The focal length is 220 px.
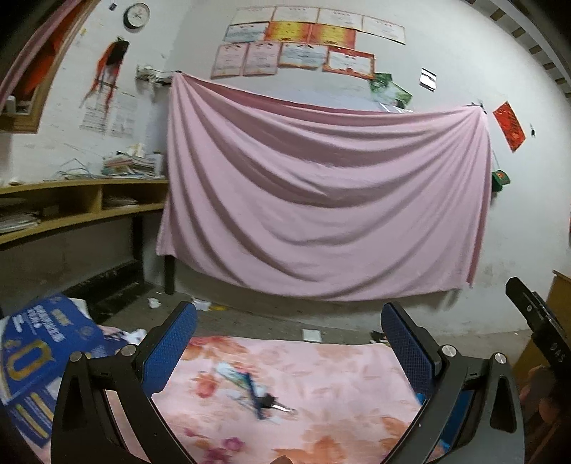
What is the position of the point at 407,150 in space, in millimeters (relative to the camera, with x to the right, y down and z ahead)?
(588, -445, 885)

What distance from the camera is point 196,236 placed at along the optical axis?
3.352ft

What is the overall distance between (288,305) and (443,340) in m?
1.060

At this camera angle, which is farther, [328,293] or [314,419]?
[328,293]

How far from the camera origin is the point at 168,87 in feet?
3.220

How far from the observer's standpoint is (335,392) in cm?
24.4

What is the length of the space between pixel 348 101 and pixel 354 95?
0.055 metres

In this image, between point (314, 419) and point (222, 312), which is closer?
point (314, 419)

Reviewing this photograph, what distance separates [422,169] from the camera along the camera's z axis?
0.893 metres

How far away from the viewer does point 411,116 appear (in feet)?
2.780

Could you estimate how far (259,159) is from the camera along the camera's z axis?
0.964 metres

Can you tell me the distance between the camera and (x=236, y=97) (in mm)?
908

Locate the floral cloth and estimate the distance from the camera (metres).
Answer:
[321,378], 0.264 metres

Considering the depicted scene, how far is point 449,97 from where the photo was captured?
2.628 feet

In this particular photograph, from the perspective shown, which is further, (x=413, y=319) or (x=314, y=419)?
(x=413, y=319)

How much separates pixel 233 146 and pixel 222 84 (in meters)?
0.439

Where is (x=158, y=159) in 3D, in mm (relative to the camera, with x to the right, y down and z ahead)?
(-695, -446, 980)

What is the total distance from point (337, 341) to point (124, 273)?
1319 millimetres
